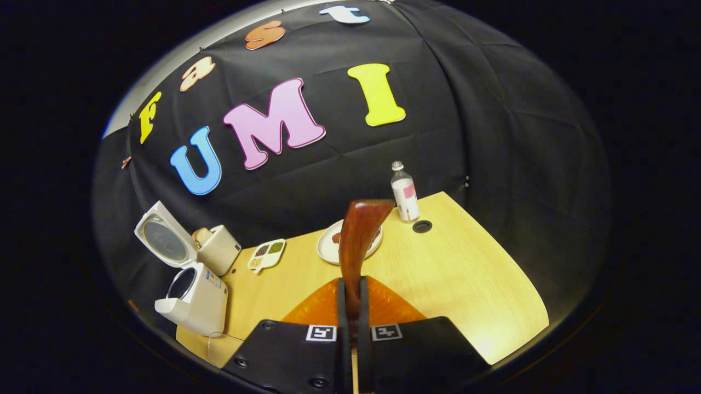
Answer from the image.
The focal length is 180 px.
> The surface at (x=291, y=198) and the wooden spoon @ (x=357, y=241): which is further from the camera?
surface at (x=291, y=198)
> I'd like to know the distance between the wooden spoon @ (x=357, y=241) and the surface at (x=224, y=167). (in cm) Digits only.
76.3
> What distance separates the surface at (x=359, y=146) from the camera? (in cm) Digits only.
61.3
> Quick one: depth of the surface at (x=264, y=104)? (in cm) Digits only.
50.6
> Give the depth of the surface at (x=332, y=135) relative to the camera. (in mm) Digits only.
589
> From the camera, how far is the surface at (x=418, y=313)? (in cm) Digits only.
7.8
